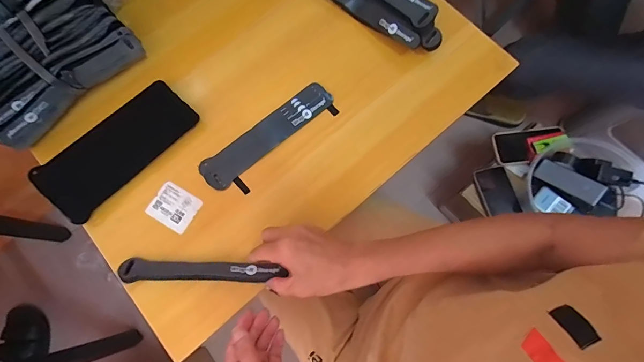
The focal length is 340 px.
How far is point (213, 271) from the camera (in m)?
0.390
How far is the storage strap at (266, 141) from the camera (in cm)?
45.8
